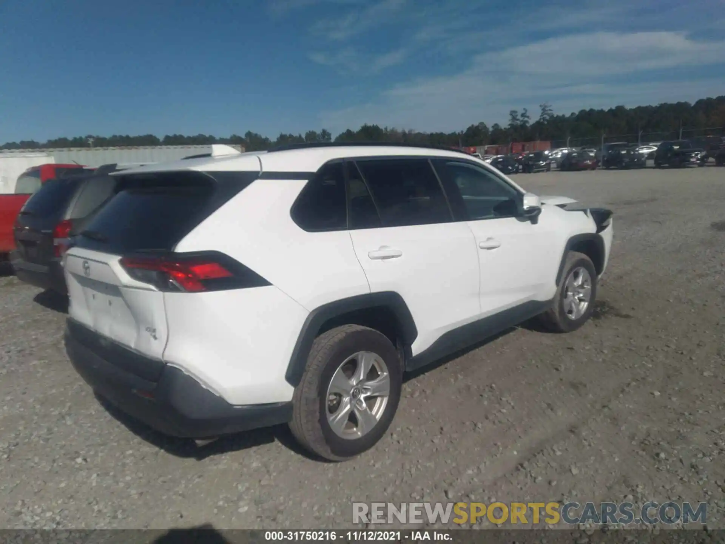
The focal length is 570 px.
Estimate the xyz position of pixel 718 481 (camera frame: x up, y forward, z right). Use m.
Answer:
(-1.14, 3.13, 1.94)

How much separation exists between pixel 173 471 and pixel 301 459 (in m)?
0.77

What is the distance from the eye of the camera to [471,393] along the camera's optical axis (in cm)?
431

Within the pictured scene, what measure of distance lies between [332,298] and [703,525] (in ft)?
7.16

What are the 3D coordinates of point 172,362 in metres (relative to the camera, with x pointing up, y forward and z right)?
(-0.44, 2.82, -0.94)

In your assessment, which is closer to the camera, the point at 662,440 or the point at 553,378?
the point at 662,440

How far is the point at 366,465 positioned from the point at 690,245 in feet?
26.1

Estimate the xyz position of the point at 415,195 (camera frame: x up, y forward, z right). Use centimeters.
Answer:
(54, 400, 37)

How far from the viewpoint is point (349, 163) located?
364 cm

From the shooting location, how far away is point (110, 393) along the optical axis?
3.19m

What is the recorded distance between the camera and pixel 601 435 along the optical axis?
3654 mm

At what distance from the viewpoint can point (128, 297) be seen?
2980 mm

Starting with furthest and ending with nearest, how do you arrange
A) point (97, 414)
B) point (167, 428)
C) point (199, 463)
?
point (97, 414)
point (199, 463)
point (167, 428)

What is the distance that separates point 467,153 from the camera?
4.70 metres

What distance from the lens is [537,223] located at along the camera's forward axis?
16.0 feet

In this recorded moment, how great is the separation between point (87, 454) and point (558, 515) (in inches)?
113

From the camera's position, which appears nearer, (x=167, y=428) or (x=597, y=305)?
(x=167, y=428)

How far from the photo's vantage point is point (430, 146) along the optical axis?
4.41 m

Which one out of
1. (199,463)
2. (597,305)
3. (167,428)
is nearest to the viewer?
(167,428)

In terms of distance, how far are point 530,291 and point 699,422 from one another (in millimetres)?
1558

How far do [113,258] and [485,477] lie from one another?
94.2 inches

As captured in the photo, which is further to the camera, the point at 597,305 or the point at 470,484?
the point at 597,305

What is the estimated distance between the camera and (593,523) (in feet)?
9.51
